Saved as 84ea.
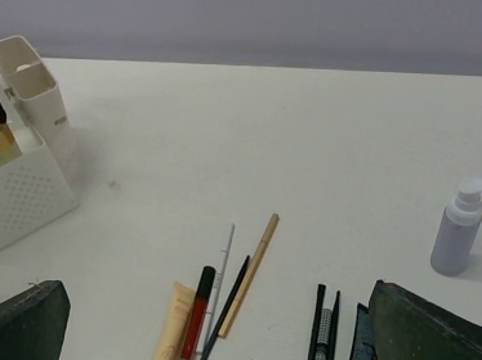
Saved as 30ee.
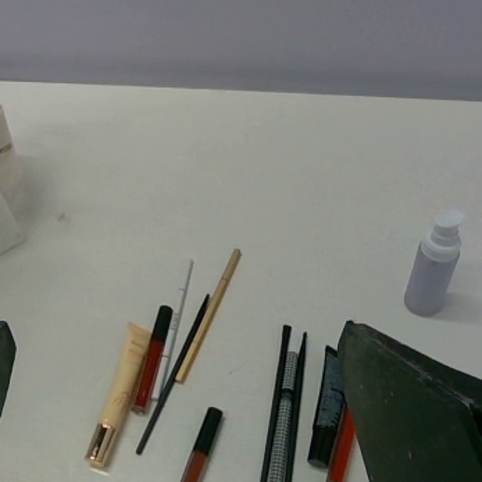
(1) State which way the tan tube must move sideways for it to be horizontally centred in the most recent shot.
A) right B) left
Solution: A)
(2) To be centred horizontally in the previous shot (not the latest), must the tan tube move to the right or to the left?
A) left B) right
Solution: B)
